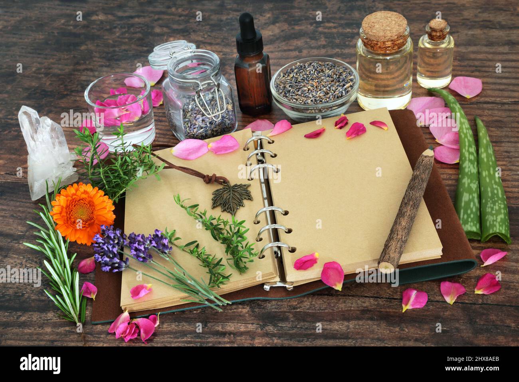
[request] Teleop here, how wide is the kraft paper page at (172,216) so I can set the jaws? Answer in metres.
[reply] Maybe 0.153 m.
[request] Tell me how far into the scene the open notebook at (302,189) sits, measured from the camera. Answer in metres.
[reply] About 0.753 m.
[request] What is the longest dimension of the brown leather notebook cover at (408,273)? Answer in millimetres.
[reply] Estimated 328 mm.
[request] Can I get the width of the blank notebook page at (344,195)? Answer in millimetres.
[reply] Looks like 145 mm.
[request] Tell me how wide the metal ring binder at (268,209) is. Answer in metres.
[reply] I'd say 0.029 m.
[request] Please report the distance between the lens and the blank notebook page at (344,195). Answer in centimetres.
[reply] Around 74.0 cm.
